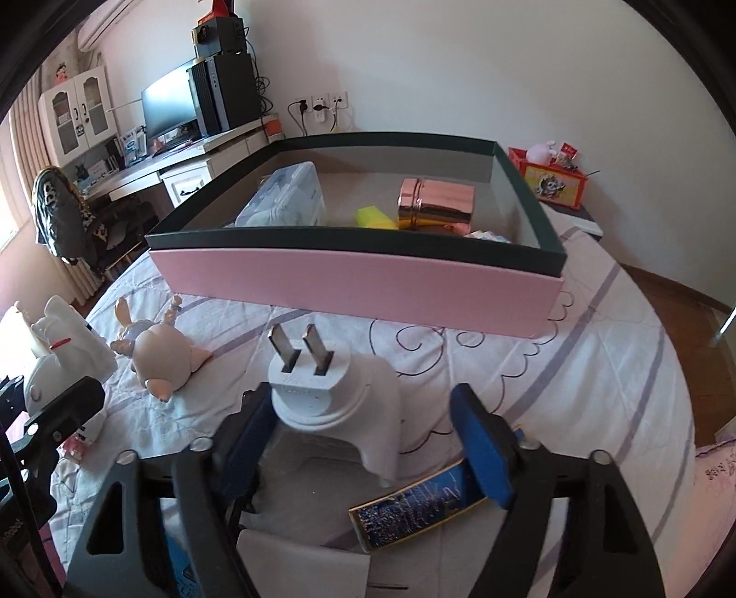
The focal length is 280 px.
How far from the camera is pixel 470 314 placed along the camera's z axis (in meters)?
0.145

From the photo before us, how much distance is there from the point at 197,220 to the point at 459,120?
120.9 centimetres

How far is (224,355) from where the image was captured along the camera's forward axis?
0.517ft

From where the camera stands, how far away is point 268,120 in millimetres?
1063

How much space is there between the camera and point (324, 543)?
8.8cm

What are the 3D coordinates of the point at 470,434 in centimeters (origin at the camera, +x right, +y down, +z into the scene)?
(3.6, 4.0, 8.4)

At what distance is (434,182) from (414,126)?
115.0 centimetres

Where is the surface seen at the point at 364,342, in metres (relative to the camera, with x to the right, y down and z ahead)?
(0.001, 0.015, 0.157)

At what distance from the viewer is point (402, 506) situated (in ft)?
0.286

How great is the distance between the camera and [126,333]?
0.141 meters

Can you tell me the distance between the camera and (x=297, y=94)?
101.2 cm

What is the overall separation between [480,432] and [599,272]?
204 mm

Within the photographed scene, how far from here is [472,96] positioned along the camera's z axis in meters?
0.868

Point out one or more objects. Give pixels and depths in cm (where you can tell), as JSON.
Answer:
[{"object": "clear case", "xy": [285, 197]}, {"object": "blue-patterned flat box", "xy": [414, 511], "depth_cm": 8.5}, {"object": "rose-gold tin", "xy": [435, 207], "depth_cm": 17.8}, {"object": "red box", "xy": [554, 182], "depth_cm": 85.6}, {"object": "beige doll", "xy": [158, 359], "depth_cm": 12.5}]

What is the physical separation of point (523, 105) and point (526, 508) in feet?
4.536

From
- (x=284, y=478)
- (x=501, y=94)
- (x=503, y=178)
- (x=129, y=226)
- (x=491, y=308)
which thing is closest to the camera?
(x=284, y=478)

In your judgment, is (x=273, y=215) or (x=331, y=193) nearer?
(x=273, y=215)

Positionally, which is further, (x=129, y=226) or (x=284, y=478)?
(x=129, y=226)
